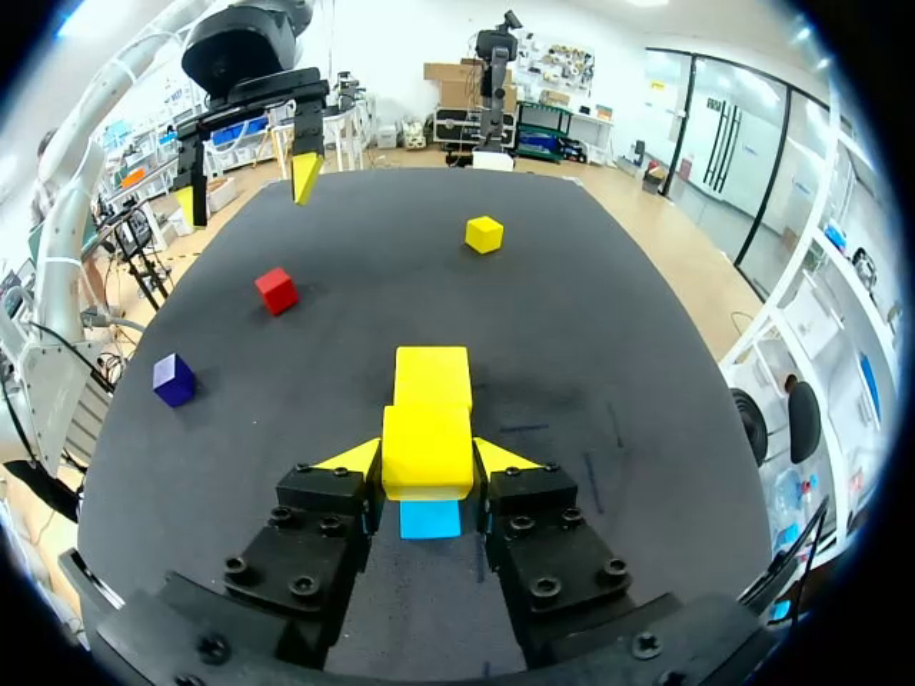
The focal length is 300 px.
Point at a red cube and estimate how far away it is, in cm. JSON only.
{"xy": [278, 289], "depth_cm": 25.2}
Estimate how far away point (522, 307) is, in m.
0.28
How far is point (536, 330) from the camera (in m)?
0.26
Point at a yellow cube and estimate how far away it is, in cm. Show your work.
Position in the image: (483, 232)
Edge pixels: (466, 235), (502, 235)
Apparent size = 502 - 466 = 36 px
True size ≈ 4.1 cm
Depth = focal length · true size / apparent size = 300 · 4.1 / 36 = 34.2 cm
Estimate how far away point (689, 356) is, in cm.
23.8
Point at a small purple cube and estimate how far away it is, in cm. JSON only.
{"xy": [182, 385], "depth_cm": 18.4}
